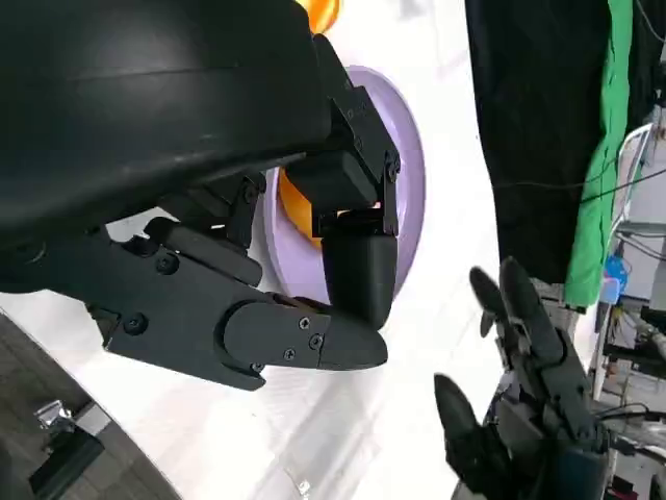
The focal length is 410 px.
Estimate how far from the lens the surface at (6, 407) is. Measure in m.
0.710 m
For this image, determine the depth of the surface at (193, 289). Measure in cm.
8.2 cm
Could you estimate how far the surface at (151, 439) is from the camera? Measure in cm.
22.9 cm
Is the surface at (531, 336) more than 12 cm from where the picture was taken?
Yes
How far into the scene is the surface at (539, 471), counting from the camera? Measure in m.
0.217 m
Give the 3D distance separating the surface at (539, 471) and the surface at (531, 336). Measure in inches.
2.8 in
